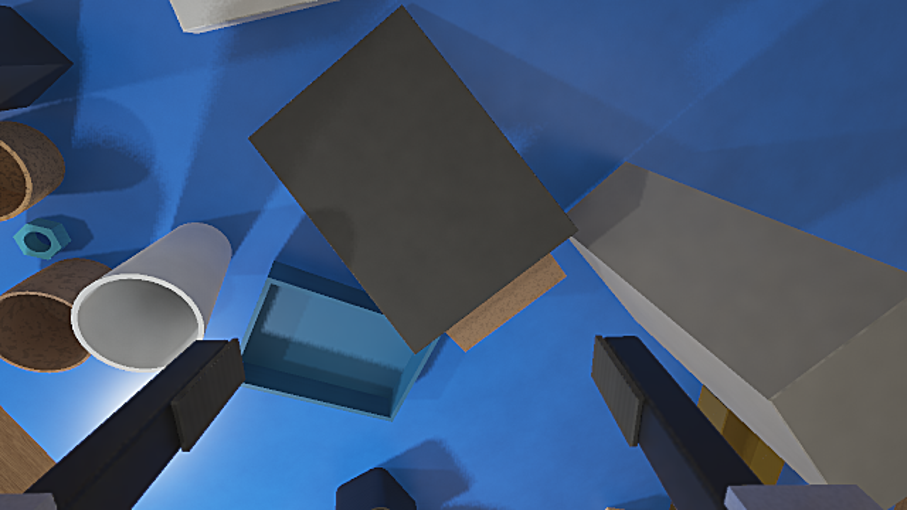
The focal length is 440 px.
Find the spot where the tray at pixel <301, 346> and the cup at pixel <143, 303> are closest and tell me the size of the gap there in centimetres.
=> 2.9
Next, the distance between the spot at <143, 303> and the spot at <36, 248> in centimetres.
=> 10.3
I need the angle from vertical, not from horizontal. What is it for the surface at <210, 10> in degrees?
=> 90
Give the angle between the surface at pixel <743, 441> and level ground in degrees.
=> 0
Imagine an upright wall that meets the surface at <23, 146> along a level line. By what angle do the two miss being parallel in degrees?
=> 4
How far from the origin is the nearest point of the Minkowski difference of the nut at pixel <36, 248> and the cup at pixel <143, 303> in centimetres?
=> 6.4
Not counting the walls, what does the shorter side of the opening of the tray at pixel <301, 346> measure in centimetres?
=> 10.2
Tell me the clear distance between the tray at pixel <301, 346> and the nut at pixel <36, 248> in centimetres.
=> 14.2
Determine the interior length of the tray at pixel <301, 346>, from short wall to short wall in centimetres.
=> 15.0
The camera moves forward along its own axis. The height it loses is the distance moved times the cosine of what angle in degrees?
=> 27
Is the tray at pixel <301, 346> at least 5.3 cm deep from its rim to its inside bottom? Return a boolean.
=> false
